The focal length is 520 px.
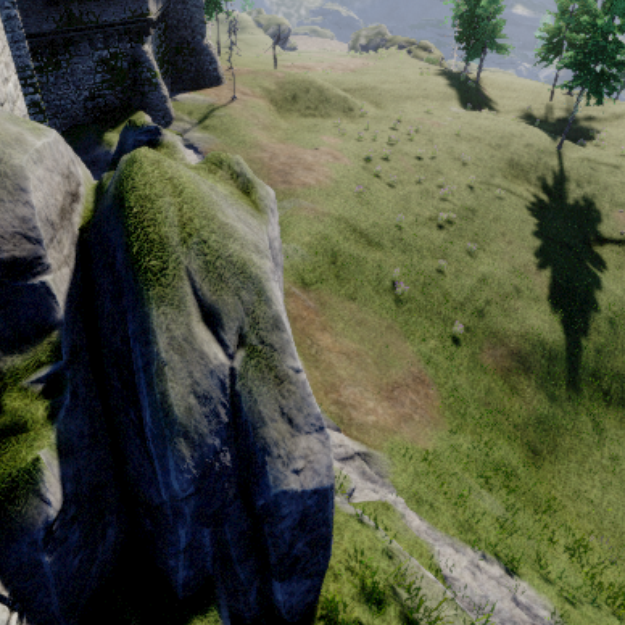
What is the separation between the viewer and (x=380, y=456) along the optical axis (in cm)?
1720

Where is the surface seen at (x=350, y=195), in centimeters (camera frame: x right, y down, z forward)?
(213, -681, 2962)

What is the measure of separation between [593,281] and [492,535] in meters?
20.2

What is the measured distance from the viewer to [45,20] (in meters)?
27.0

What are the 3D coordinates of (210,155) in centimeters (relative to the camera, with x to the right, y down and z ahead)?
(-211, -323, 1028)

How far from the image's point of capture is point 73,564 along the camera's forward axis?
20.6ft

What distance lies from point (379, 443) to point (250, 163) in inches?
809

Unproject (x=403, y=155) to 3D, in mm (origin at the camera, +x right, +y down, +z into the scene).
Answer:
(6540, -11488, 37248)

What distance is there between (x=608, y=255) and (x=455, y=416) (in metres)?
19.4

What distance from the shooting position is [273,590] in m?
8.38

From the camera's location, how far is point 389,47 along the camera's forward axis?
252 ft

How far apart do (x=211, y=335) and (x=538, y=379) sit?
22367 millimetres

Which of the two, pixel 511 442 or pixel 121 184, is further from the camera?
pixel 511 442

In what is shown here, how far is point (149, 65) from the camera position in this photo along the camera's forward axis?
107ft

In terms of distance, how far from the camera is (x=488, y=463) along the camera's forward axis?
20.3 m

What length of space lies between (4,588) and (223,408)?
3.12m

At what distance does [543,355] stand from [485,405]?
5064 mm

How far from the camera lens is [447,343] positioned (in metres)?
25.1

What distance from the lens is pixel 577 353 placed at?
27217 millimetres

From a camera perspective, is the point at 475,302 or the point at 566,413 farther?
the point at 475,302

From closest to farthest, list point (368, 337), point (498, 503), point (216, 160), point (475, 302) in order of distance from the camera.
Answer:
1. point (216, 160)
2. point (498, 503)
3. point (368, 337)
4. point (475, 302)

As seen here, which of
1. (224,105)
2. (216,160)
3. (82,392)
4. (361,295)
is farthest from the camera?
(224,105)
